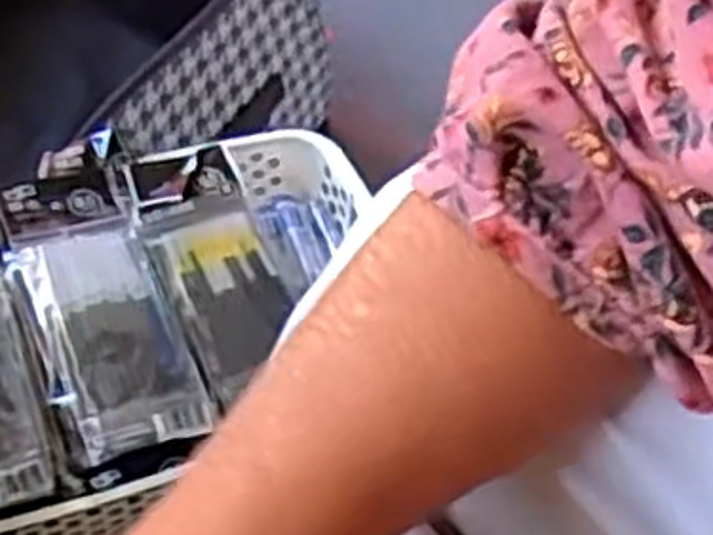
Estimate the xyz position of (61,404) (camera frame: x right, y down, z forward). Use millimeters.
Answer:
(-146, 68, 578)

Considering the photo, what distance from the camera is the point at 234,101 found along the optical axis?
88.3 cm

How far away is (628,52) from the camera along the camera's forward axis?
266 mm

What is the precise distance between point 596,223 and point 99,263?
38.9 centimetres

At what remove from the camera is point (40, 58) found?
1.061 m

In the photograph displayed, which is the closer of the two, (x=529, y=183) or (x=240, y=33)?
(x=529, y=183)

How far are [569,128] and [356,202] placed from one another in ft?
1.376

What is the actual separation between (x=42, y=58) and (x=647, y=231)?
0.880 meters

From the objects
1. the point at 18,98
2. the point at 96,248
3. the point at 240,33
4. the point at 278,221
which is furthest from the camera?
the point at 18,98

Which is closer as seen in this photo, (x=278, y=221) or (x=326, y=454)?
(x=326, y=454)

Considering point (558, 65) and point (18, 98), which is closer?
point (558, 65)

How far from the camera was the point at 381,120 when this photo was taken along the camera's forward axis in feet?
3.550

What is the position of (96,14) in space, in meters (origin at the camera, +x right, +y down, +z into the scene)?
(-0.232, -0.225, 1.048)

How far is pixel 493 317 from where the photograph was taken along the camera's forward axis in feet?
0.938

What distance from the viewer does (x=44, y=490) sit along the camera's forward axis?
1.806ft

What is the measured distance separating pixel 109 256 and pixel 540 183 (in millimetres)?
387

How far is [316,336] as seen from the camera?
29.0cm

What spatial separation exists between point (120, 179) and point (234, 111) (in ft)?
0.726

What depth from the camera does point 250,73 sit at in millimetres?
894

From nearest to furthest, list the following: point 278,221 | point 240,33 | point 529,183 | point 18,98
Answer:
1. point 529,183
2. point 278,221
3. point 240,33
4. point 18,98

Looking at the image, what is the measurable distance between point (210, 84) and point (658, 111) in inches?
25.07

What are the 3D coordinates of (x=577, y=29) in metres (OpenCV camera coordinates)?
(0.055, -0.059, 0.290)

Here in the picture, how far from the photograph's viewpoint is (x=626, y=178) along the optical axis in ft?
0.897
